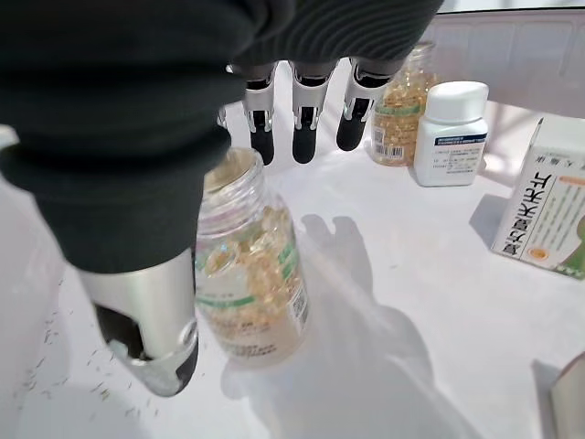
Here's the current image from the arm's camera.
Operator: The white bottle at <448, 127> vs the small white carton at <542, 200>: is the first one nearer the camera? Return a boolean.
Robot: false
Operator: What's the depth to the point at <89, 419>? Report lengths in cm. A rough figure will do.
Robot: 14 centimetres
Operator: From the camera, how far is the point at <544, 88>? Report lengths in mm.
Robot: 207 millimetres
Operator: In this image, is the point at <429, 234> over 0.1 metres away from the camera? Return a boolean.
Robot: true
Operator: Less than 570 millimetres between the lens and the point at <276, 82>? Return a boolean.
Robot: true
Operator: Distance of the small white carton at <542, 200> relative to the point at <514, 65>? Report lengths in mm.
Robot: 147 millimetres
